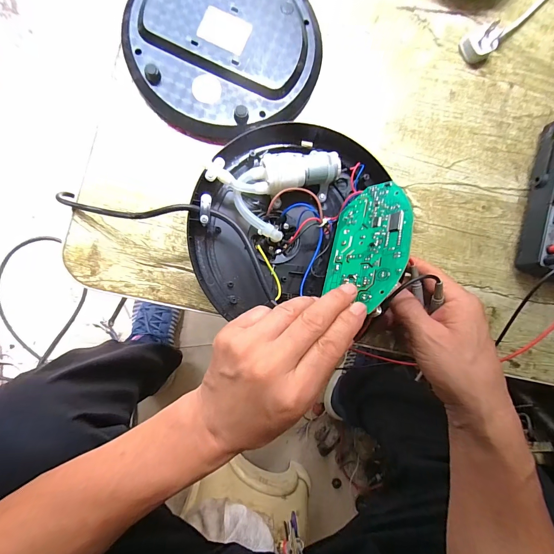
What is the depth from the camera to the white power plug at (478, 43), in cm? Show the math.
Edges: (460, 55), (503, 28)
Actual size parallel to the image plane ≈ 6.2 cm
Size in the image = √((503 - 460)² + (55 - 28)²) = 51 px
Focal length ≈ 310 px
Distance from the camera = focal length · actual size / size in the image = 310 · 6.2 / 51 = 37.7 cm
